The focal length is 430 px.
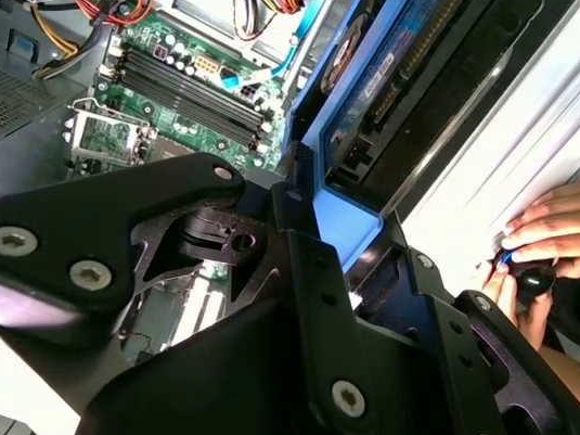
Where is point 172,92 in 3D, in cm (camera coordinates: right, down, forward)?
(-10.5, -11.2, 38.7)

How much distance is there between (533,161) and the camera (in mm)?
422

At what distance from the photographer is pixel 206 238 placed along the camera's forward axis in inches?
4.26

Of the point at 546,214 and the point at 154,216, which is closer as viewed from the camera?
the point at 154,216

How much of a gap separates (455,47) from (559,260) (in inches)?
16.43

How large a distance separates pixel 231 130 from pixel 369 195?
286 millimetres

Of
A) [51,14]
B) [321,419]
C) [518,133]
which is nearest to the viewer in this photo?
[321,419]

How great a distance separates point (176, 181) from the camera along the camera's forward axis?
0.320 feet

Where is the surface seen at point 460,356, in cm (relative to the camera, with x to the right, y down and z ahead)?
(3.5, 2.8, 8.6)

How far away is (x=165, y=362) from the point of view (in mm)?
65

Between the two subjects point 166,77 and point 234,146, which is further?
point 234,146

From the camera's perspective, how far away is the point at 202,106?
39.2cm

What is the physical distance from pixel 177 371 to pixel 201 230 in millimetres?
47

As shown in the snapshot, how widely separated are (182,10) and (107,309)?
362 millimetres

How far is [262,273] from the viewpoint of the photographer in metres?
0.101

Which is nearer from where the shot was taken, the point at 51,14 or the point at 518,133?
the point at 51,14

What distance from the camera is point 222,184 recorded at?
10.4cm

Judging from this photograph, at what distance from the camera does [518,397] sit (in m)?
0.098

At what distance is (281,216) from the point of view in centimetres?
10.5

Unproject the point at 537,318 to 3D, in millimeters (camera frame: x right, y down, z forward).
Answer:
(274, 112, 461)

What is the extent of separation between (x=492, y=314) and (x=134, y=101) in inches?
14.66

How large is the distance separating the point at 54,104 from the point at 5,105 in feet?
0.127

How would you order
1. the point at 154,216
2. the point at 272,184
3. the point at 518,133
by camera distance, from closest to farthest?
the point at 154,216 → the point at 272,184 → the point at 518,133
